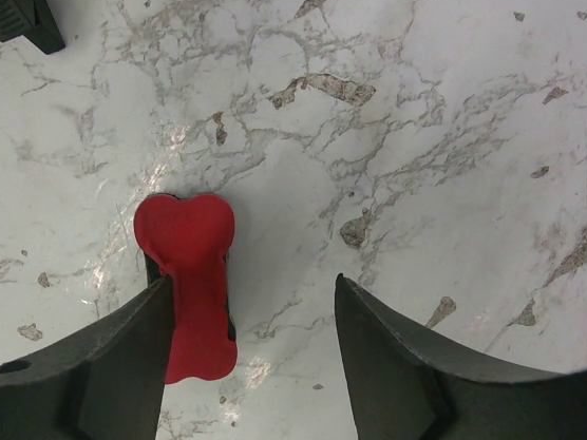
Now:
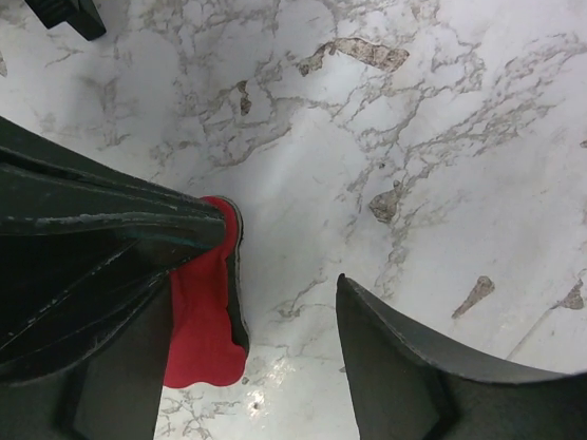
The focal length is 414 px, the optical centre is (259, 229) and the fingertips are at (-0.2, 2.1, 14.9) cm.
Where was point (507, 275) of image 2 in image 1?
[467, 296]
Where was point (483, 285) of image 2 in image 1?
[445, 305]
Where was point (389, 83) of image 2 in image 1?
[357, 117]
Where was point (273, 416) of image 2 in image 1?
[250, 433]
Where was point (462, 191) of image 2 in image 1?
[426, 218]
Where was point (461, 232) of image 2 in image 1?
[425, 256]
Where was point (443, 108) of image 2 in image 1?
[408, 140]
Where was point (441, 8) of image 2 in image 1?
[405, 48]
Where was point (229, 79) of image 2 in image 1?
[205, 110]
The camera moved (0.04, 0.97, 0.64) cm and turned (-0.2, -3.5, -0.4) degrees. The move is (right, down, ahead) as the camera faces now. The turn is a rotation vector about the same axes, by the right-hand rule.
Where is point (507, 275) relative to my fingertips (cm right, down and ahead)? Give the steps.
Same point in image 1: (467, 296)
Lens distortion: small
With the camera's turn undone = (467, 296) rotated by (0.2, 3.5, 0.4) degrees = (499, 298)
Parallax in y = 298 - 275 = 23 px
Pixels from centre = 298 - 229 = 69 px
Depth = (focal length × move down - pixels from centre × move ahead) / parallax = (414 × 0.97 - 69 × 0.64) / 23 = (401.58 - 44.16) / 23 = 357.42 / 23 = 15.5 cm
Right of the camera = (x - centre x) × depth / focal length = (507 - 259) × 15.5 / 414 = 9.3 cm
Down from the camera = (y - centre y) × depth / focal length = (275 - 229) × 15.5 / 414 = 1.7 cm
From the fingertips = (right, down, depth) - fingertips = (9.3, 1.7, 15.5) - (-0.2, 2.1, 14.9) = (9.5, -0.4, 0.6) cm
If I closed now, would that point be between the fingertips? no
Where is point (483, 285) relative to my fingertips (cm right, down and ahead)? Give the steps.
Same point in image 1: (445, 305)
Lens distortion: small
With the camera's turn undone = (445, 305) rotated by (0.2, 3.5, 0.4) degrees = (476, 307)
Parallax in y = 307 - 285 = 22 px
Pixels from centre = 307 - 229 = 78 px
Depth = (focal length × move down - pixels from centre × move ahead) / parallax = (414 × 0.97 - 78 × 0.64) / 22 = (401.58 - 49.92) / 22 = 351.66 / 22 = 16.0 cm
Right of the camera = (x - centre x) × depth / focal length = (483 - 259) × 16.0 / 414 = 8.7 cm
Down from the camera = (y - centre y) × depth / focal length = (285 - 229) × 16.0 / 414 = 2.2 cm
From the fingertips = (right, down, depth) - fingertips = (8.7, 2.2, 16.0) - (-0.2, 2.1, 14.9) = (8.9, 0.1, 1.1) cm
If I closed now, would that point be between the fingertips? no
